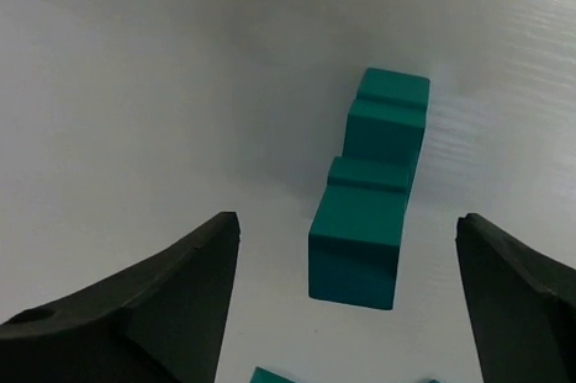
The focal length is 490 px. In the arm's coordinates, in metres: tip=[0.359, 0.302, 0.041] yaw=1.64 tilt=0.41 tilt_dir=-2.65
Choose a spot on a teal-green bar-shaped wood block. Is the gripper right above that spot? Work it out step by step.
Teal-green bar-shaped wood block: at (357, 223)
Where the gripper would land: (347, 219)
Offset right in the picture ≈ 0.004 m
Offset up in the picture ≈ 0.007 m
Picture right, in the arm's axes = (cos(yaw), sin(yaw)) = (cos(1.64), sin(1.64)) = (-0.069, 0.998)
Picture up, in the arm's axes = (-sin(yaw), cos(yaw)) = (-0.998, -0.069)
Move = offset right × picture right + offset up × picture up = 0.004 × (-0.069, 0.998) + 0.007 × (-0.998, -0.069) = (-0.007, 0.004) m
New position = tip + move = (0.359, 0.302) + (-0.007, 0.004) = (0.352, 0.306) m
Distance to move = √((-0.007)² + 0.004²) = 0.008 m
Lined up (within 0.02 m)? 0.008 < 0.02, so yes
